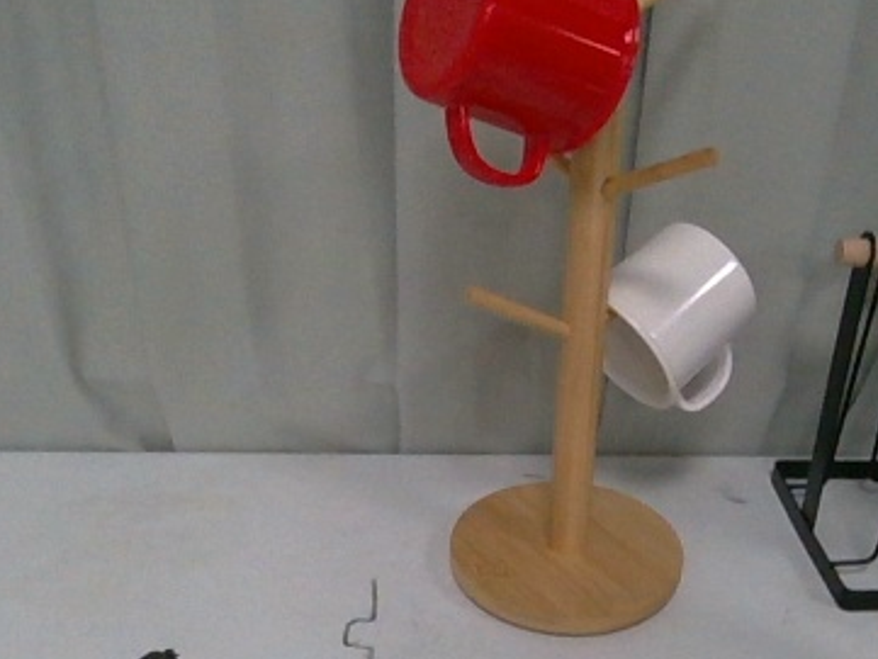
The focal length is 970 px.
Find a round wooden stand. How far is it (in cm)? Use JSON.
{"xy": [592, 589], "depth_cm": 50.2}
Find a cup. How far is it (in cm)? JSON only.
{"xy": [679, 297], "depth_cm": 46.7}
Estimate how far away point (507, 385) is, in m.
0.60
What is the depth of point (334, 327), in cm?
56.7
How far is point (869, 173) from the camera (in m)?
0.53
